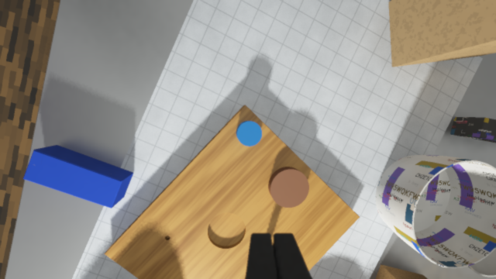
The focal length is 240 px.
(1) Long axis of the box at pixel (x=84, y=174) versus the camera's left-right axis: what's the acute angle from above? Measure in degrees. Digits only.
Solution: 23
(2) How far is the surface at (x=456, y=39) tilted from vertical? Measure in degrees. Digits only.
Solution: 0
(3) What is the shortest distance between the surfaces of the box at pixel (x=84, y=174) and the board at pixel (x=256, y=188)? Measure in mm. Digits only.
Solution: 23
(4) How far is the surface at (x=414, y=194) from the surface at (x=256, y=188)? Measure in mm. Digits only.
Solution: 140
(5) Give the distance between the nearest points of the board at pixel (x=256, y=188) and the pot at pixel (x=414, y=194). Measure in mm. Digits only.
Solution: 26
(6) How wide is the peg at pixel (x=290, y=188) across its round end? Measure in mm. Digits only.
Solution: 38
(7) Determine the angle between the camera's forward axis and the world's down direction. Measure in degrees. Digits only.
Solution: 9
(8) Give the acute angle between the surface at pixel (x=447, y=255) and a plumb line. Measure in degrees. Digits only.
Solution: 2
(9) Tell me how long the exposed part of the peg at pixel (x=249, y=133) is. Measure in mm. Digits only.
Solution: 12
